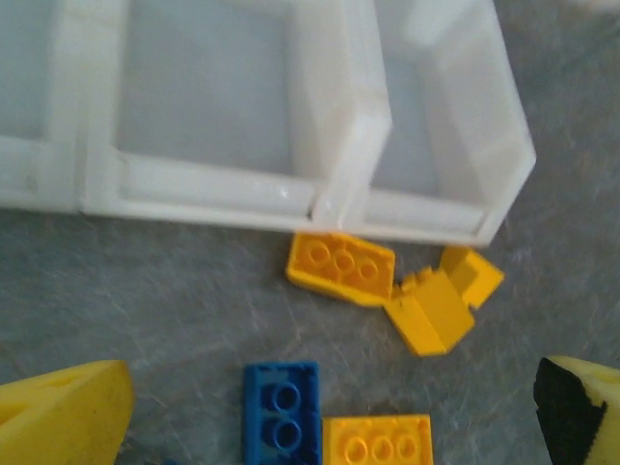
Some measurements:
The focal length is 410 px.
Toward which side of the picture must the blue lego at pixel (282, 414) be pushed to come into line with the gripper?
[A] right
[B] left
[A] right

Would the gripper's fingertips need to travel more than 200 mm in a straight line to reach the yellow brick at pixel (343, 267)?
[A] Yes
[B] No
[B] No

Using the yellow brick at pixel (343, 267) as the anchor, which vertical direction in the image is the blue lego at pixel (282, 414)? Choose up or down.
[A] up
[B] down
[B] down

